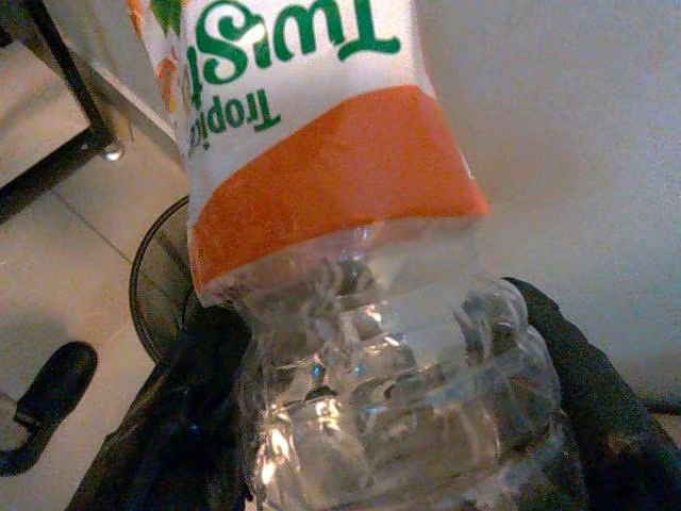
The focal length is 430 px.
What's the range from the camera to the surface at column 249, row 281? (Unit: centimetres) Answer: In camera coordinates, the surface at column 249, row 281 has a depth of 6.8 centimetres.
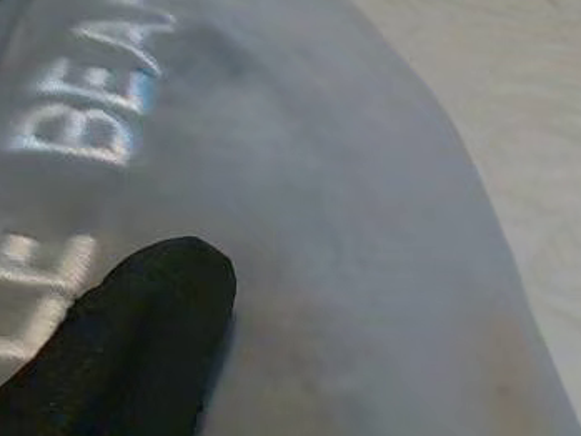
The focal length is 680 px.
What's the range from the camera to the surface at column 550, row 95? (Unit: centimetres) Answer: In camera coordinates, the surface at column 550, row 95 has a depth of 58.6 centimetres.
